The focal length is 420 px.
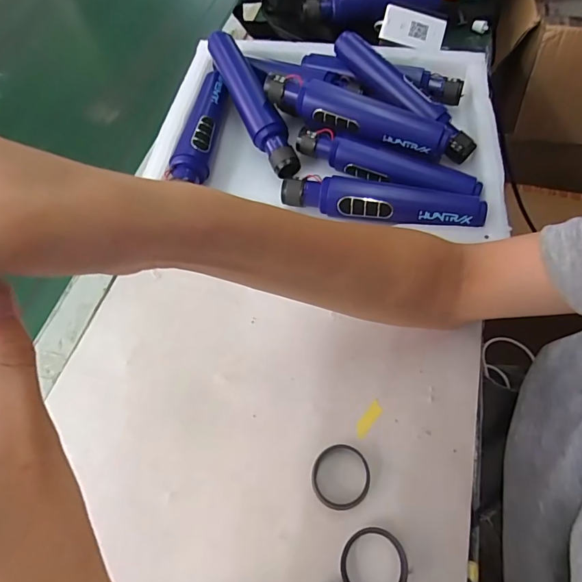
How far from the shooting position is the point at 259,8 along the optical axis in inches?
22.73

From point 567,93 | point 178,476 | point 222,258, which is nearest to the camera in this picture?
point 222,258

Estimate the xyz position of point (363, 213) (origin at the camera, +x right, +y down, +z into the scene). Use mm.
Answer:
(69, -73, 387)

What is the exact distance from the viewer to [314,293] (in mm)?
267

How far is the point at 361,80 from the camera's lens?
45.5cm

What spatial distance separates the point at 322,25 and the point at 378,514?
576 mm

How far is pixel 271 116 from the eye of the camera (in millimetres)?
432

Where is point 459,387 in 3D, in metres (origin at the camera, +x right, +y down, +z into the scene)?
(0.141, 0.080, 0.344)

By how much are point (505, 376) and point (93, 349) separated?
1.483 feet

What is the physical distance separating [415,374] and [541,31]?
1.906 feet

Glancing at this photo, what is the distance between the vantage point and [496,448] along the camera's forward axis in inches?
17.02

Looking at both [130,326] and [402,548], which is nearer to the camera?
[402,548]

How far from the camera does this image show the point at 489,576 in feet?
1.270

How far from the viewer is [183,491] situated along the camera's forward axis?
329mm

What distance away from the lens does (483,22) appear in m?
0.563

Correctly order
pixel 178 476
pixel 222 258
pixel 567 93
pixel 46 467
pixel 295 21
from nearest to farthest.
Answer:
pixel 46 467 < pixel 222 258 < pixel 178 476 < pixel 295 21 < pixel 567 93

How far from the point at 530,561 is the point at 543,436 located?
0.110 meters

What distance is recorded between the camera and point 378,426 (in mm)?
339

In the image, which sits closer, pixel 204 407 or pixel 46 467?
pixel 46 467

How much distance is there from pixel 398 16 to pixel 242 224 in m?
0.460

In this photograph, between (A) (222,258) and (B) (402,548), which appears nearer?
(A) (222,258)

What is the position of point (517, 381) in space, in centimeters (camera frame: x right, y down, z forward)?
(27.8, 11.0, 49.9)

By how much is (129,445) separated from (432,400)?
0.802 feet
